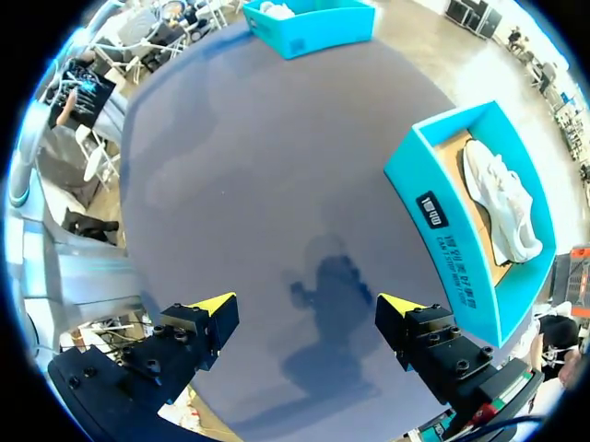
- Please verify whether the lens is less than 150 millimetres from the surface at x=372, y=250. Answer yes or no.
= No.
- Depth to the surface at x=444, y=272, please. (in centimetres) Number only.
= 27.0
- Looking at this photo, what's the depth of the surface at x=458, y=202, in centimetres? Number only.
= 17.7
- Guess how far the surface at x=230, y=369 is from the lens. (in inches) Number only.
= 12.0
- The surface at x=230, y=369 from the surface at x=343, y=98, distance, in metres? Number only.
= 0.638
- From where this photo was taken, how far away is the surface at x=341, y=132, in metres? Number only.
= 0.344
